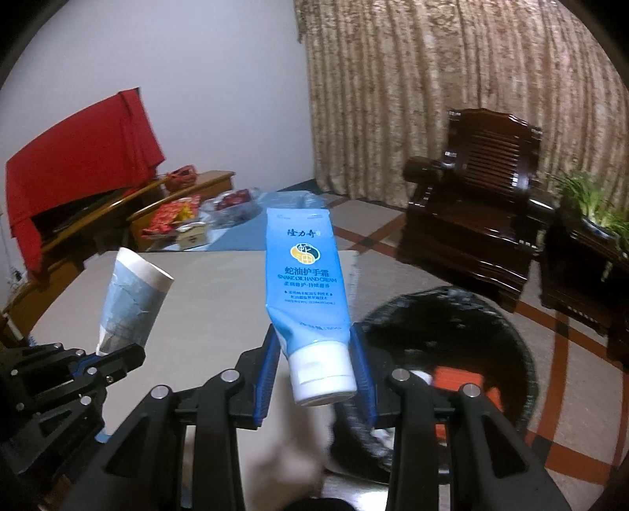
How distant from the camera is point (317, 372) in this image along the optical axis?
9.0 centimetres

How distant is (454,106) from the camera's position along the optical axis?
1.295 m

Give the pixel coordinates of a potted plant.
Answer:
[594,204]

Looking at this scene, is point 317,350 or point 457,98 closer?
point 317,350

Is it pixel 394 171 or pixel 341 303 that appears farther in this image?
pixel 394 171

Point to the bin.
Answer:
(527, 362)

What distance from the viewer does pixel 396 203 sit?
219.9cm

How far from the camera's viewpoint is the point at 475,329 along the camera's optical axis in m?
0.374

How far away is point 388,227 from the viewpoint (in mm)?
1858

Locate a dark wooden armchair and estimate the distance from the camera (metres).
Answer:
(472, 220), 1.083 metres

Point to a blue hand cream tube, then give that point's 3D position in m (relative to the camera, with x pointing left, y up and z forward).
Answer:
[307, 283], at (0.004, -0.009, 0.134)

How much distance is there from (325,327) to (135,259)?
13.2cm

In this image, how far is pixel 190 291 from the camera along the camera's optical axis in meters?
0.577

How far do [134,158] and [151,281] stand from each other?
150.5cm

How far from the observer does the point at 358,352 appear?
95 mm

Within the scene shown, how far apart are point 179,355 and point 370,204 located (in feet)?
7.337

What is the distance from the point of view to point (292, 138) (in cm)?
232.3

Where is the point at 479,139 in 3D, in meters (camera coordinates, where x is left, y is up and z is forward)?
(-1.132, 0.887, 1.202)

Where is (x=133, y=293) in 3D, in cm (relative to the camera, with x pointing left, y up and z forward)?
(12.2, -1.7, 12.7)

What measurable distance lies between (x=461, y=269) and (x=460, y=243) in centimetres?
14.2

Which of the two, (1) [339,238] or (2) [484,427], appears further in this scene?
(1) [339,238]
